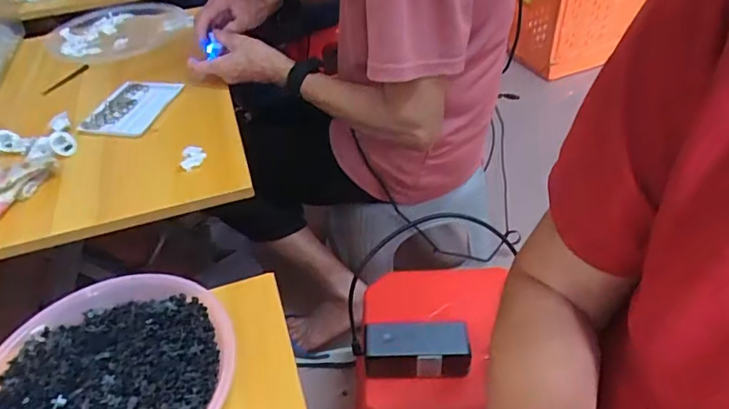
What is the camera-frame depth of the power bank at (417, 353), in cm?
65.4
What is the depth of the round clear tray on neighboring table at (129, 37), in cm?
93.2
